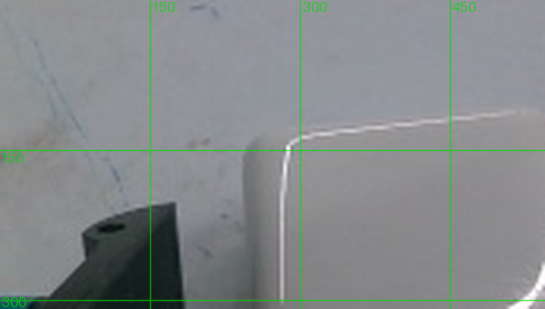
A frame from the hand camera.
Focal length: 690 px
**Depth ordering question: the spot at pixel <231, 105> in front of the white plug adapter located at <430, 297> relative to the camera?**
no

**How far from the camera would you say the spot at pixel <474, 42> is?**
~14.3 centimetres

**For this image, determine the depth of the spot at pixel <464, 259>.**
~9.1 centimetres

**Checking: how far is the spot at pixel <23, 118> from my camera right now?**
~14.4 centimetres

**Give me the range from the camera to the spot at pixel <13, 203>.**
~13.3 centimetres

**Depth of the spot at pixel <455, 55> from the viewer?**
~14.2 centimetres

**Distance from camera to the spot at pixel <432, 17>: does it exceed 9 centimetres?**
yes

